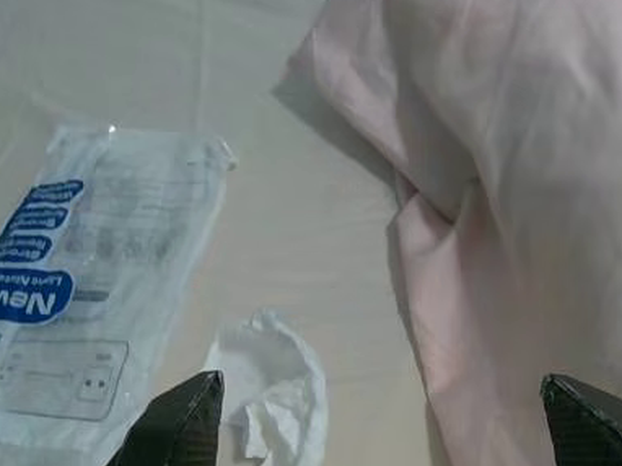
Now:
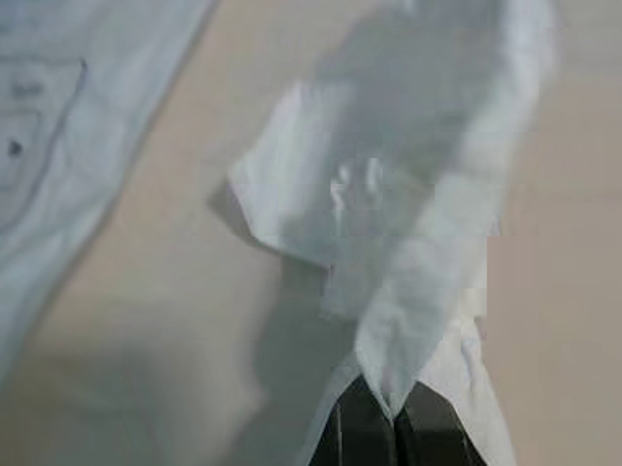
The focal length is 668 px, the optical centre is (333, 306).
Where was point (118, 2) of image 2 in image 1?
[137, 307]
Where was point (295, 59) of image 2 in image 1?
[217, 329]
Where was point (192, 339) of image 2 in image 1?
hidden
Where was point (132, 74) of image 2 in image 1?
[147, 344]
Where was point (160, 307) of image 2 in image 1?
hidden
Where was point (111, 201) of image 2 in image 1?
[144, 404]
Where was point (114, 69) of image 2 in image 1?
[139, 342]
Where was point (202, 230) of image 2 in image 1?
hidden
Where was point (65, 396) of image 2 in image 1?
out of view
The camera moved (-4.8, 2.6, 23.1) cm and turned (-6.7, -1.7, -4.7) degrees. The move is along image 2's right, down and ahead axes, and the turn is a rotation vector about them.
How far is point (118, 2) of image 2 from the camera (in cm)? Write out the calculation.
Same point in image 1: (137, 307)
Lens distortion: small
With the camera's turn undone = (137, 307) rotated by (6.7, 1.7, 4.7) degrees = (161, 214)
Parallax in y = 214 - 2 = 212 px
Pixels from centre = 214 - 306 = -92 px
Depth = (focal length × move down - pixels from centre × move ahead) / parallax = (668 × 2.6 - (-92) × 23.1) / 212 = (1736.8 - (-2125.2)) / 212 = 3862 / 212 = 18.2 cm
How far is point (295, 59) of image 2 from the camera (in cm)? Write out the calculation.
Same point in image 1: (217, 329)
Lens distortion: small
With the camera's turn undone = (217, 329) rotated by (6.7, 1.7, 4.7) degrees = (239, 242)
Parallax in y = 242 - 59 = 183 px
Pixels from centre = 242 - 306 = -64 px
Depth = (focal length × move down - pixels from centre × move ahead) / parallax = (668 × 2.6 - (-64) × 23.1) / 183 = (1736.8 - (-1478.4)) / 183 = 3215.2 / 183 = 17.6 cm
